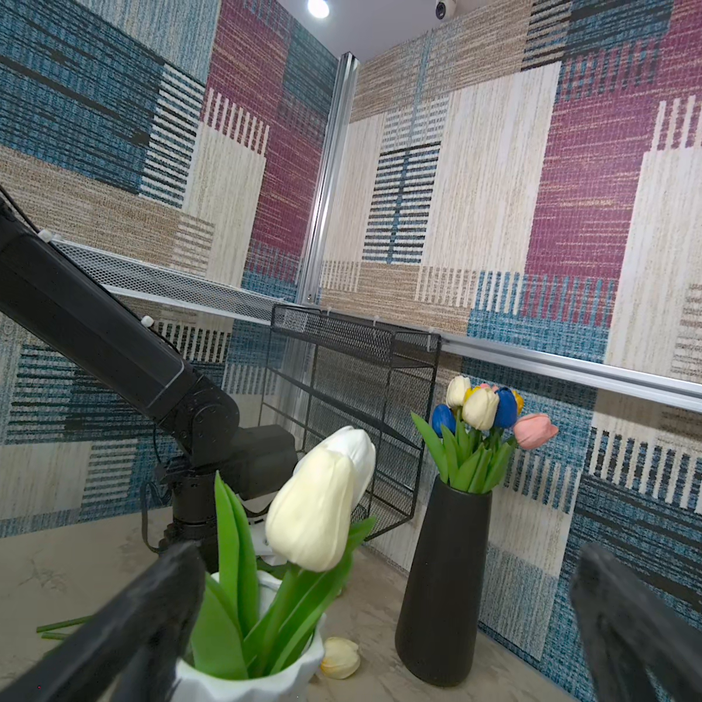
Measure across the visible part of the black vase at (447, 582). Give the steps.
Actual size ≈ 8.8 cm
Edge pixels: (408, 576), (481, 588)
Size in the image = √((481 - 408)² + (588 - 576)²) = 74 px
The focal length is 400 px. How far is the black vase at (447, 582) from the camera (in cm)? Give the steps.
Depth = focal length × actual size / size in the image = 400 × 8.8 / 74 = 47.6 cm
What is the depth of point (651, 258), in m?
0.51
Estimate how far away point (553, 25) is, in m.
0.62
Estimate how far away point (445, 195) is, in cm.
72.4
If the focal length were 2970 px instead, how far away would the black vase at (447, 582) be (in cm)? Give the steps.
Depth = focal length × actual size / size in the image = 2970 × 8.8 / 74 = 353.2 cm
